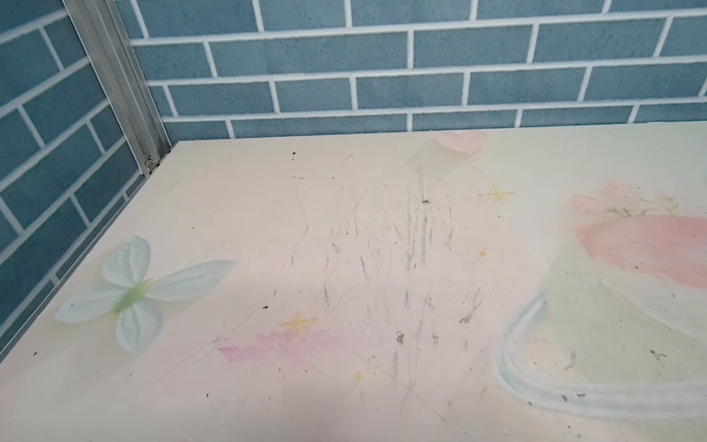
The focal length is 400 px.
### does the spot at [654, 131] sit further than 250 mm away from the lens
Yes

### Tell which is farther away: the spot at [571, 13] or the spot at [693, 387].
The spot at [571, 13]

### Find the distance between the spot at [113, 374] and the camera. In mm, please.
Around 240 mm

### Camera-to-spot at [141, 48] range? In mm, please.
Around 456 mm

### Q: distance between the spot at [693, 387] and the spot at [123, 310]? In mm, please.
Around 348 mm

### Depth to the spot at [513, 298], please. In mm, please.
Around 253 mm

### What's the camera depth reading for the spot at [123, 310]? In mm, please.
Around 279 mm

